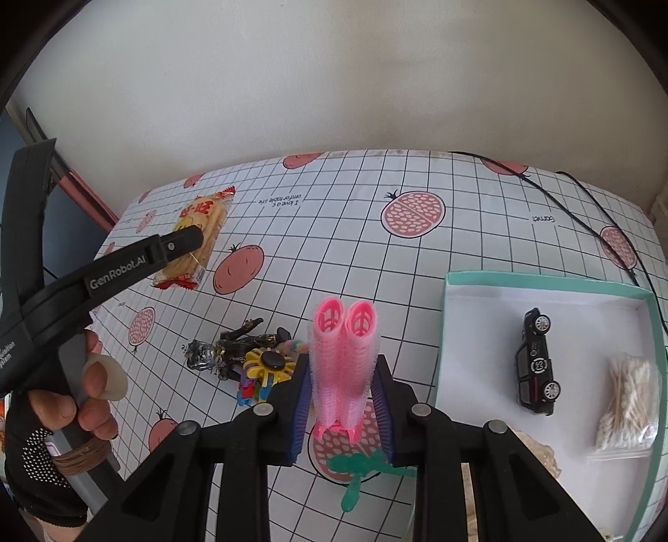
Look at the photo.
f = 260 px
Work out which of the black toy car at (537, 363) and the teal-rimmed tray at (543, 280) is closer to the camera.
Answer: the black toy car
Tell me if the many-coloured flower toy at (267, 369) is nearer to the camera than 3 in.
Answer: no
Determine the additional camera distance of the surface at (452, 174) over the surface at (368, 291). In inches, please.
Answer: approx. 1.6 in
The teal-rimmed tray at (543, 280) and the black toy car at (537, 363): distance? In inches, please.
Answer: approx. 2.6 in
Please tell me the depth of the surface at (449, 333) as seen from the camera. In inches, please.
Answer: approx. 6.9 in
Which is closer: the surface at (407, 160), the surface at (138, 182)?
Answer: the surface at (407, 160)
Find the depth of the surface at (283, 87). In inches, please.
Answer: approx. 12.6 in
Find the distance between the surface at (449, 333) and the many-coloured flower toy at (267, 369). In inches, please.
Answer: approx. 5.1 in
